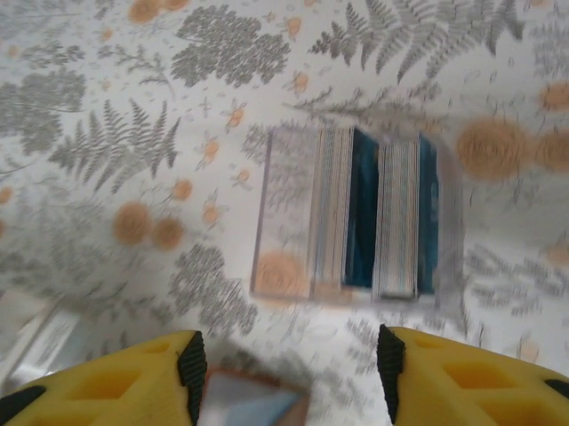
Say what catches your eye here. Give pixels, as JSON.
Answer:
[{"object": "clear tray", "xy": [283, 223]}]

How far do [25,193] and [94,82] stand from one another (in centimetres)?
13.7

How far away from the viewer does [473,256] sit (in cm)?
22.1

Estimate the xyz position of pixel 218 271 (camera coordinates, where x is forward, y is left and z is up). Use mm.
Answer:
(272, 54, -46)

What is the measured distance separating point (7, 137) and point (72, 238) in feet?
0.56

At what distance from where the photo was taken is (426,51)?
0.26 metres

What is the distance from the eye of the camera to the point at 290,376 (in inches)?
9.34

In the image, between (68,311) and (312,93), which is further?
(312,93)

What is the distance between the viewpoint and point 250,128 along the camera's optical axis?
29.4 cm

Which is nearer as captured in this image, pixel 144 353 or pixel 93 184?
pixel 144 353

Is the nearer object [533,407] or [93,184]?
[533,407]

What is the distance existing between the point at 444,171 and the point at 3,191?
0.44m

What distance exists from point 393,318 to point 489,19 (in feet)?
0.75

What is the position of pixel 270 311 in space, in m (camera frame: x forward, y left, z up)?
(0.252, 0.012, -0.072)

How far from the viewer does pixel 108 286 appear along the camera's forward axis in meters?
0.30

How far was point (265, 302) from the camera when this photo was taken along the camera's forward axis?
25.5 centimetres

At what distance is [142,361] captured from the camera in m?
0.07

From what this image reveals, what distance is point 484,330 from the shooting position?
0.21m
